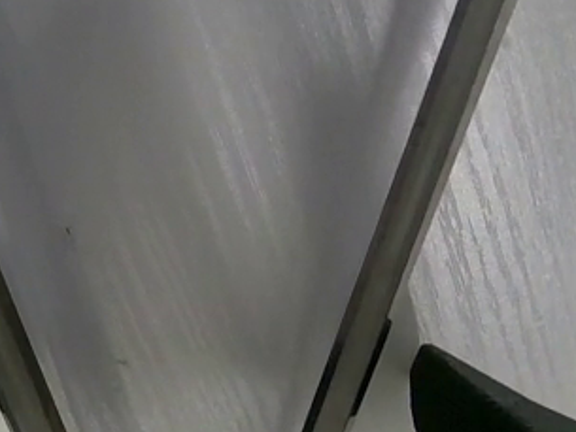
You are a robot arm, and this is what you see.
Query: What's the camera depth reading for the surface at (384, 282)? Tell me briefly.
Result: About 0.146 m from the camera.
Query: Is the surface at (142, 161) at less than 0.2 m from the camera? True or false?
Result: True.
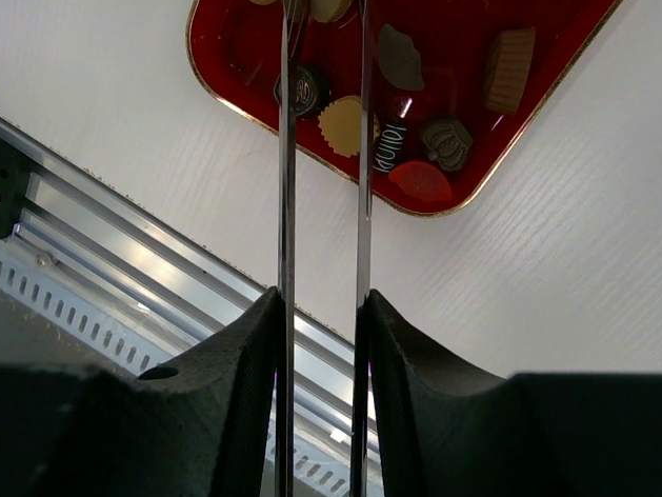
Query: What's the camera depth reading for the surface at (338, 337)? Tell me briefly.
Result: About 0.274 m from the camera.
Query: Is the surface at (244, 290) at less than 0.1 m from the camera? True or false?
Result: False.
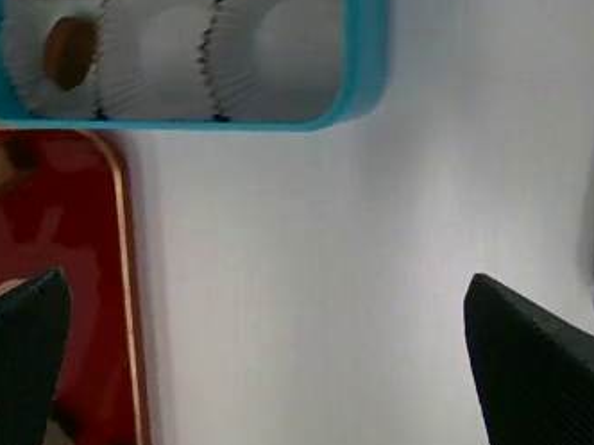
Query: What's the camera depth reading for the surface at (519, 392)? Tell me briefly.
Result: About 0.115 m from the camera.
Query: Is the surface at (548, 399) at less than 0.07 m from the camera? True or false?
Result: False.
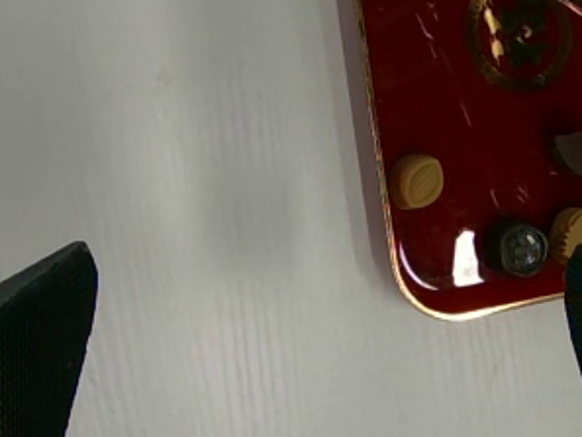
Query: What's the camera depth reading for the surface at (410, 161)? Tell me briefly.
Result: About 0.319 m from the camera.
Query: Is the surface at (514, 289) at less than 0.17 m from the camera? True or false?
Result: False.
